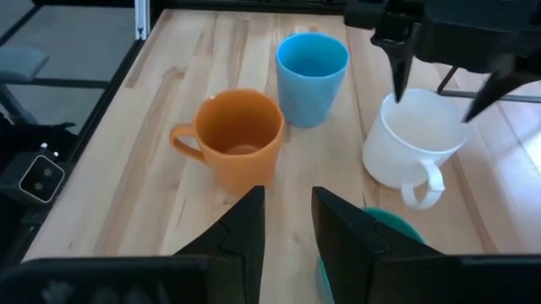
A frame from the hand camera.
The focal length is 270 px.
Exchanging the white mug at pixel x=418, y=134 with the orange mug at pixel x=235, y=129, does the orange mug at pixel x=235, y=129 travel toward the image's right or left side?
right
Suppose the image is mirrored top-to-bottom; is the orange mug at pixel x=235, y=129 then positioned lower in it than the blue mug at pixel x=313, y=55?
no
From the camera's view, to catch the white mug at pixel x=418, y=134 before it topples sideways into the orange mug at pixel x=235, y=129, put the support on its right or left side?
left
